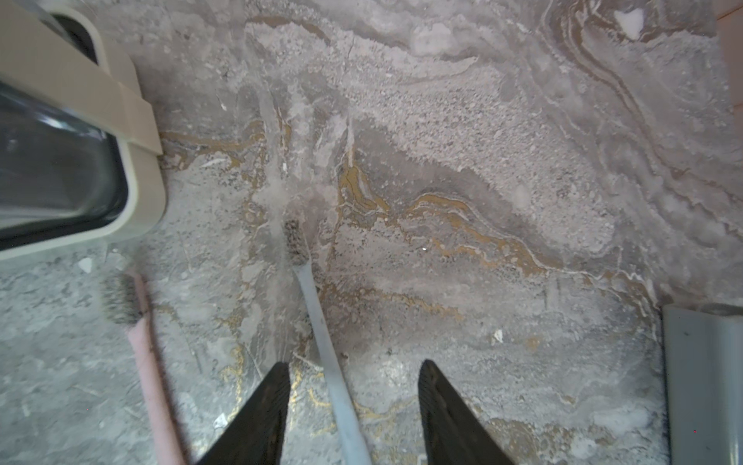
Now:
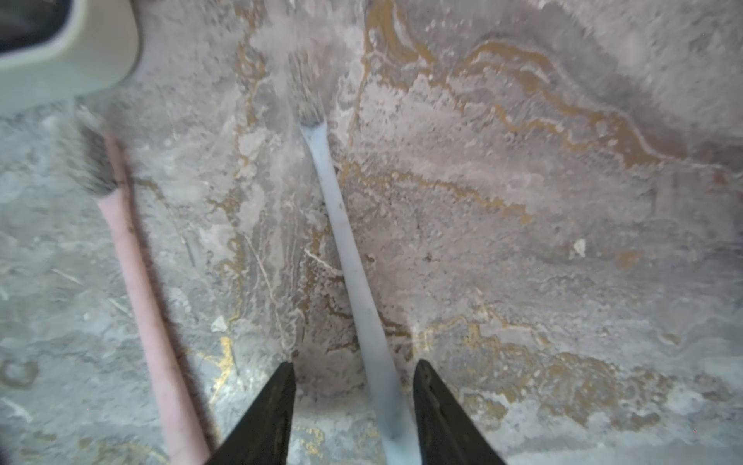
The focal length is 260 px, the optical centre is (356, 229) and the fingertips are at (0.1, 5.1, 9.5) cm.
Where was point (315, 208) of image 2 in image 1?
[302, 319]
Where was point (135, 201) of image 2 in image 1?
[153, 323]
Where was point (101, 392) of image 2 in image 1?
out of view
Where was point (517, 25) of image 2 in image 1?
[444, 183]
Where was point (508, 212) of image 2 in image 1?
[446, 313]
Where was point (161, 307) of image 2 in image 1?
[171, 411]
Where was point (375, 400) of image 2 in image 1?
out of view
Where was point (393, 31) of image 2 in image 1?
[358, 189]
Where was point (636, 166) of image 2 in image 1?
[531, 275]
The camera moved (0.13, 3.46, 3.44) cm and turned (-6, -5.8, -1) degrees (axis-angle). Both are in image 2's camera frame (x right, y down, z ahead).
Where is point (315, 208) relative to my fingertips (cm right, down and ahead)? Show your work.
In image 1: (302, 319)
Lens distortion: small, but non-square pixels can throw off triangulation
Depth by eye ≈ 9.8 cm
Right of the camera = (x - centre x) × depth / focal length = (315 - 356) × 9.8 / 260 = -1.5 cm
Down from the camera = (y - centre y) × depth / focal length = (208 - 229) × 9.8 / 260 = -0.8 cm
From the fingertips = (right, down, depth) - fingertips = (-1.5, -0.8, 9.8) - (0.1, 5.1, 9.5) = (-1.6, -5.9, 0.3) cm
Between the fingers? no
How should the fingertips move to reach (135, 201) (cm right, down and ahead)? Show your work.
In image 1: (153, 323)
Lens distortion: small, but non-square pixels can throw off triangulation
Depth by eye ≈ 9.4 cm
Right of the camera = (x - centre x) × depth / focal length = (135 - 356) × 9.4 / 260 = -8.0 cm
Down from the camera = (y - centre y) × depth / focal length = (201 - 229) × 9.4 / 260 = -1.0 cm
From the fingertips = (right, down, depth) - fingertips = (-8.0, -1.0, 9.4) - (0.1, 5.1, 9.5) = (-8.1, -6.1, -0.1) cm
Between the fingers? no
